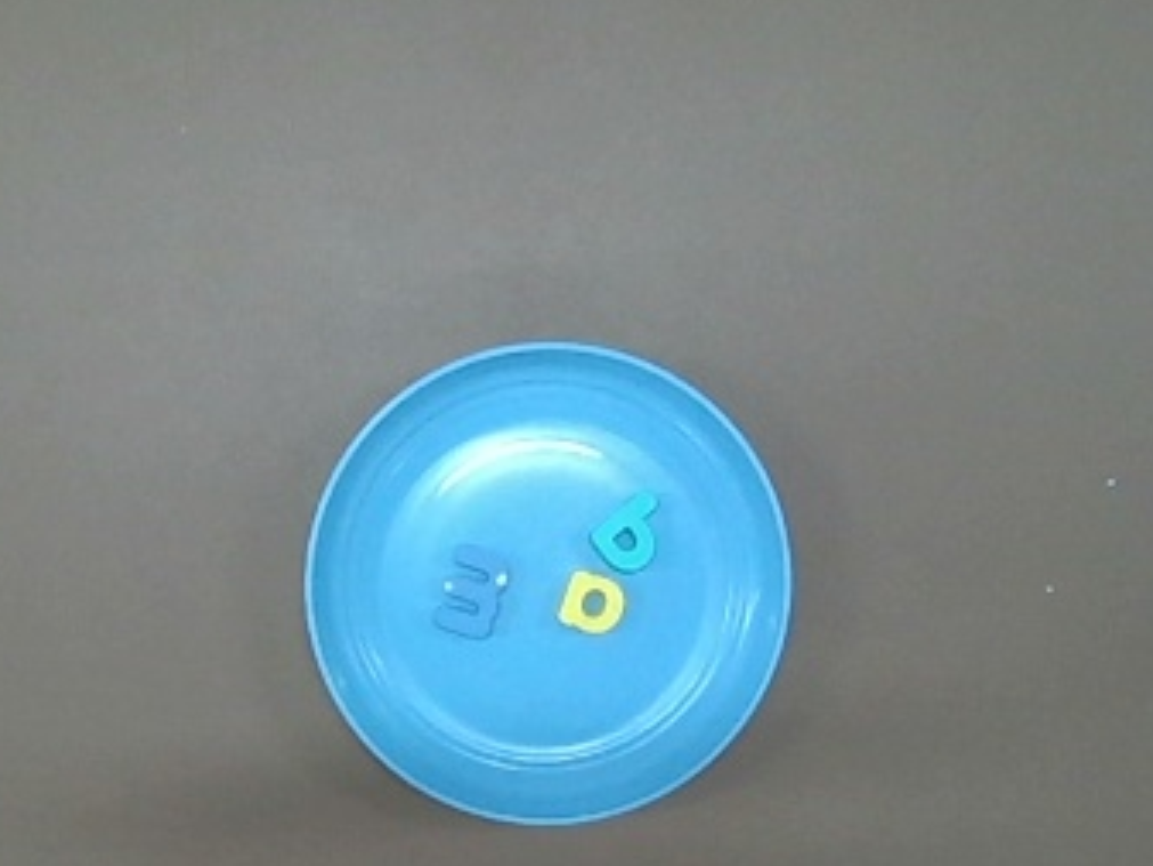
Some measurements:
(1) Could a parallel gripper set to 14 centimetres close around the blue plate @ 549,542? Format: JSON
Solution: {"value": false}
